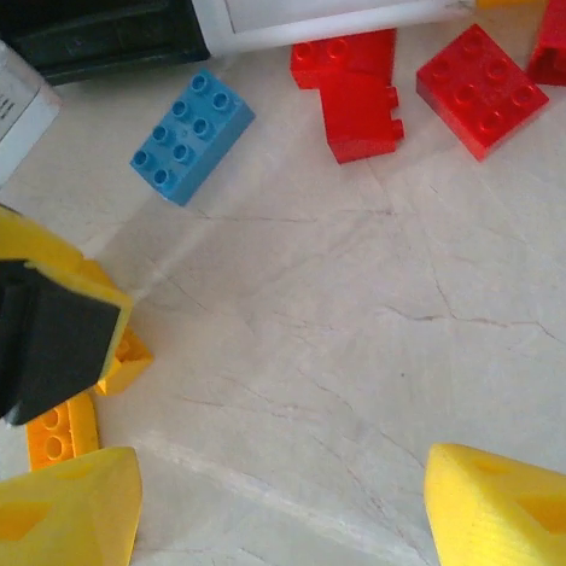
How much more must the gripper move forward for its fingers to be level with the blue lego at pixel <192, 135>, in metres? ~0.184 metres
How far sideways must you move the gripper to be aligned with the blue lego at pixel <192, 135>, in metres? 0.044 metres left
